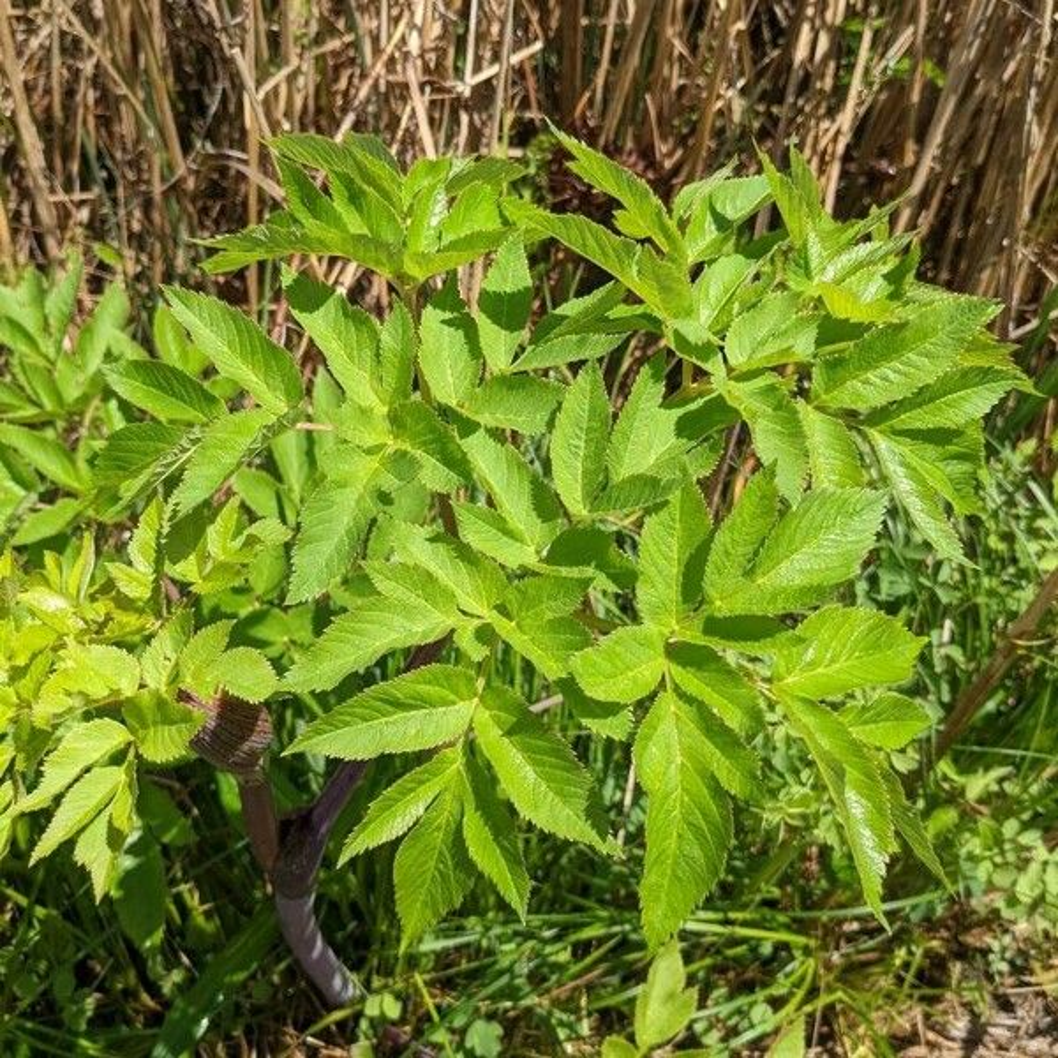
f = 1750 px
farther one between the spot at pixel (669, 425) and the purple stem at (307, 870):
The purple stem at (307, 870)
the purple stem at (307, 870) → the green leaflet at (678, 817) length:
8.2 in
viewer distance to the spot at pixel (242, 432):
22.9 in
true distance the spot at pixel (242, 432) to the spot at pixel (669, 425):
5.6 in
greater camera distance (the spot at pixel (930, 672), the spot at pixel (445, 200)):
The spot at pixel (930, 672)
